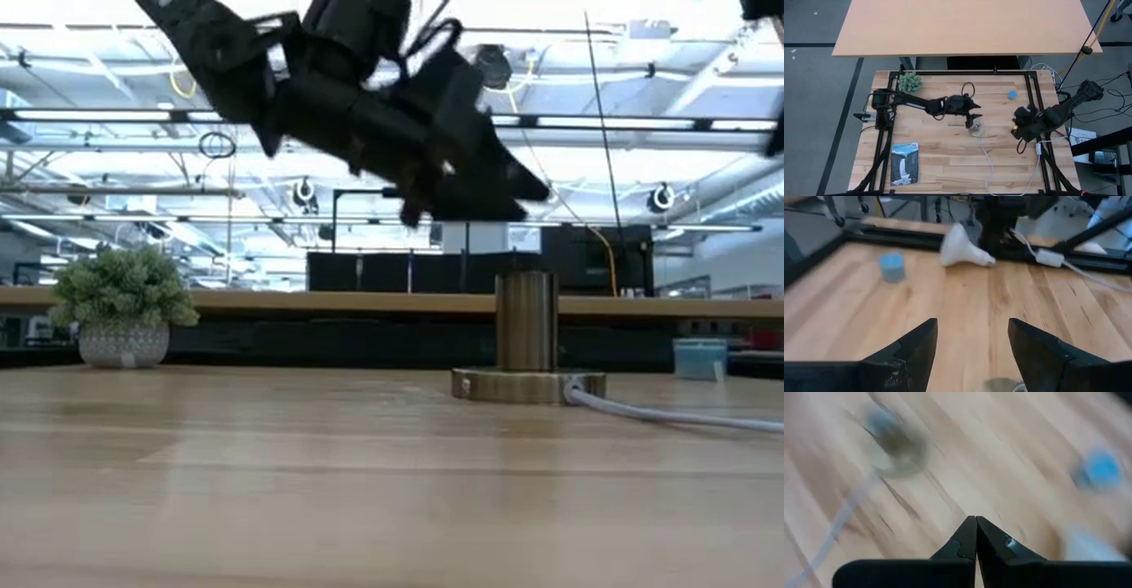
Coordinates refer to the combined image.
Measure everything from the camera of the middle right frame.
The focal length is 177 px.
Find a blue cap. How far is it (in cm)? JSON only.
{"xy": [892, 267], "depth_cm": 33.2}
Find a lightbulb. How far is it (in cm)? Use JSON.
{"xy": [960, 245], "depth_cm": 36.7}
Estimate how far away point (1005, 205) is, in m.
0.365
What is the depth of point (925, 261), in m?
0.417
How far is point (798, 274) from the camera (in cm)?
34.1
